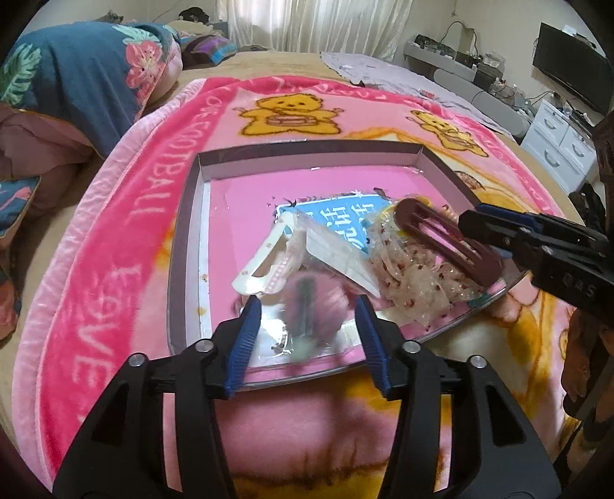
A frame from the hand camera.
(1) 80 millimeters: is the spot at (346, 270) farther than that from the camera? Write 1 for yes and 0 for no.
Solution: 1
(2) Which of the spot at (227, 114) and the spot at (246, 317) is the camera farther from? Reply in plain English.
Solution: Of the spot at (227, 114) and the spot at (246, 317), the more distant from the viewpoint is the spot at (227, 114).
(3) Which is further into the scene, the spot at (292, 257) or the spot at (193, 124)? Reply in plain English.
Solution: Depth comparison of the spot at (292, 257) and the spot at (193, 124): the farther is the spot at (193, 124).
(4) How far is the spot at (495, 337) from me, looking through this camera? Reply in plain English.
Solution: The spot at (495, 337) lies at roughly 156 millimeters from the camera.
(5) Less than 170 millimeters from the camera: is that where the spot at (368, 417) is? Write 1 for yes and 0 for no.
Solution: 1
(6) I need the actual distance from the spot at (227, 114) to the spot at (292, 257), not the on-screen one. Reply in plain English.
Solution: As the crow flies, the spot at (227, 114) to the spot at (292, 257) is 358 millimeters.
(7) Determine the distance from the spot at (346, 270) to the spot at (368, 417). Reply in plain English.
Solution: The estimated distance from the spot at (368, 417) to the spot at (346, 270) is 100 millimeters.
